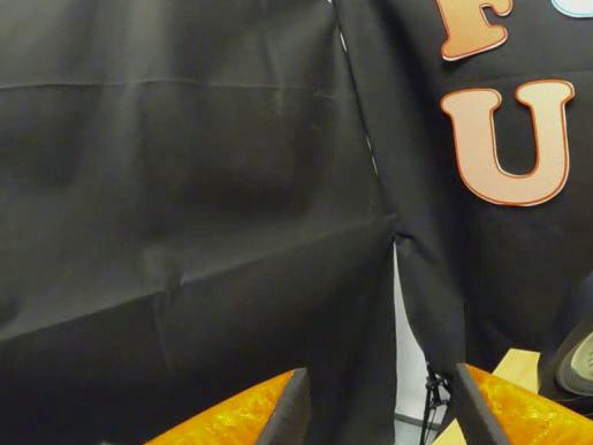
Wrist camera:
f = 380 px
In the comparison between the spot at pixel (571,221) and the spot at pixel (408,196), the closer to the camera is the spot at pixel (571,221).
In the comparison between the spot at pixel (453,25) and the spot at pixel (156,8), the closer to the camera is the spot at pixel (156,8).
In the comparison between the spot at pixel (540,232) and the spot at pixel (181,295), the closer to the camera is the spot at pixel (181,295).
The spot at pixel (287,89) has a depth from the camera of 87.3cm.
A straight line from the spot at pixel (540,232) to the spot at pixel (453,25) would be 66.7cm long.
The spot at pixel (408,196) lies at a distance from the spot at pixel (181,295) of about 74.2cm.
